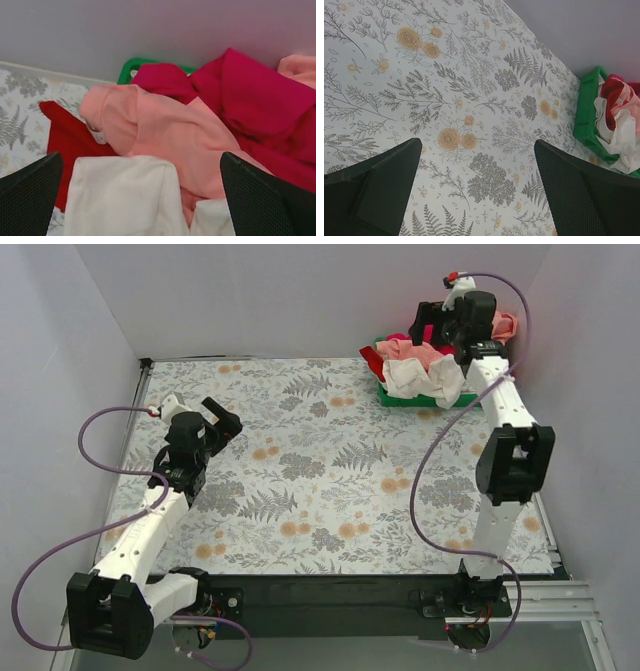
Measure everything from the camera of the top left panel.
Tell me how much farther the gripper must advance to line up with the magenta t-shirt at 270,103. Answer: 10.5 cm
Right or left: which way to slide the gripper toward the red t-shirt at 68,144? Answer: left
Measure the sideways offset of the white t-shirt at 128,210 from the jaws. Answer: 1.3 cm left
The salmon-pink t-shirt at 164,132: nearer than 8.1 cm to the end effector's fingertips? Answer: no
